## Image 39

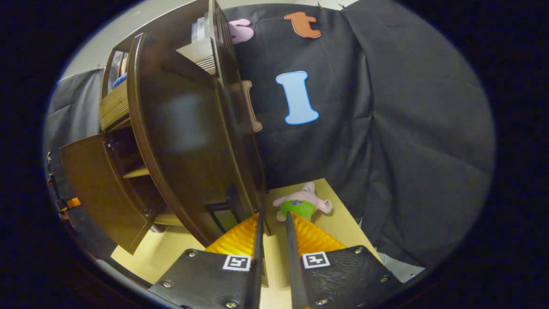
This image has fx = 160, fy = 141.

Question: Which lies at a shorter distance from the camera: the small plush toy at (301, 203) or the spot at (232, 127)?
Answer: The spot at (232, 127).

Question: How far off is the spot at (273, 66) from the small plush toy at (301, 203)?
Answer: 27.3 inches.

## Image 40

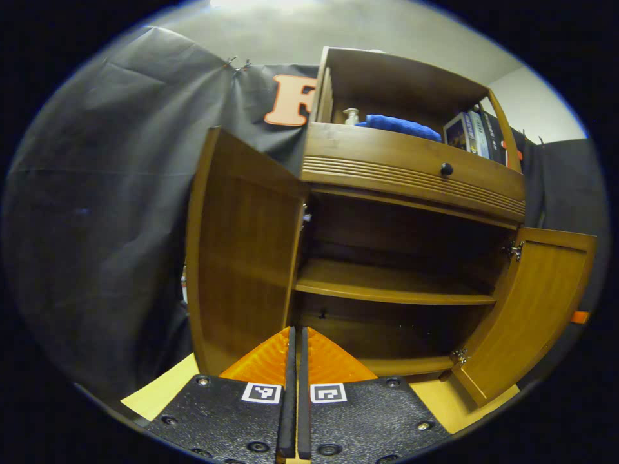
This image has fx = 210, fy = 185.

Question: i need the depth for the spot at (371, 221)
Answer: 22.5 inches.

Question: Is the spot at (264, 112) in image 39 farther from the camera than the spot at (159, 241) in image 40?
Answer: Yes.

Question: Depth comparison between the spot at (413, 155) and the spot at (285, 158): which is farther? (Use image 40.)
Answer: The spot at (285, 158).

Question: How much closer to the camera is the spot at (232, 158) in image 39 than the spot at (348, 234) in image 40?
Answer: 10.3 inches.

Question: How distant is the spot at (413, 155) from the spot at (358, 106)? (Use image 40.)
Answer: 16.8 inches.

